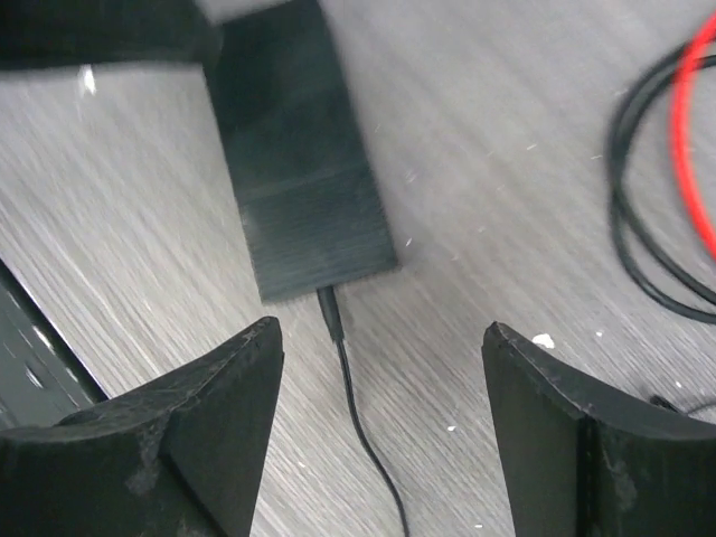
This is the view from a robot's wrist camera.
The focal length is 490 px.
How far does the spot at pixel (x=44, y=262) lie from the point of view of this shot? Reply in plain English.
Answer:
Along the camera's viewing axis, the spot at pixel (x=44, y=262) is 27.0 cm out.
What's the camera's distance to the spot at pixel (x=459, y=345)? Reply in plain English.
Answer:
The photo places the spot at pixel (x=459, y=345) at a depth of 23.7 cm.
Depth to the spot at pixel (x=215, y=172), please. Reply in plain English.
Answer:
Looking through the camera, the spot at pixel (x=215, y=172) is about 26.0 cm away.
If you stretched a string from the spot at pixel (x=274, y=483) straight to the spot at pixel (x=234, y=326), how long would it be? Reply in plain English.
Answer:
Measured in 3D, the distance from the spot at pixel (x=274, y=483) to the spot at pixel (x=234, y=326) is 8.2 cm.
